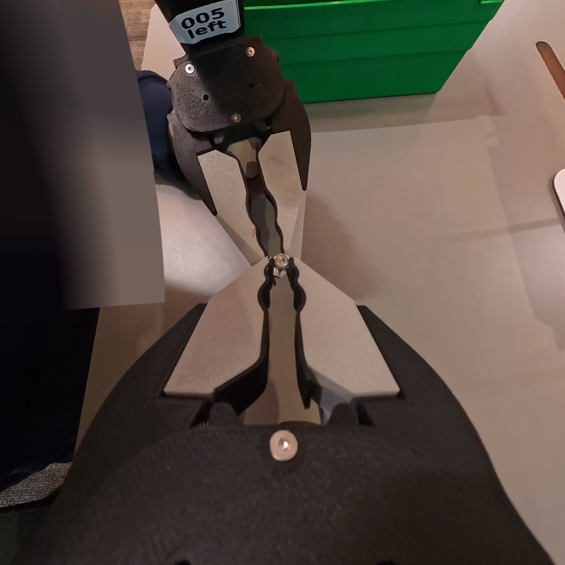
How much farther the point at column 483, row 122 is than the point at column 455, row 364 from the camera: 3.3 inches.
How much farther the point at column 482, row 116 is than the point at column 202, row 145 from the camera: 6.0 inches.
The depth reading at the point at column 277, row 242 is 10.4 inches.
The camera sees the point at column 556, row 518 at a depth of 7.4 inches.
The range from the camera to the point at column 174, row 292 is 9.8 inches.
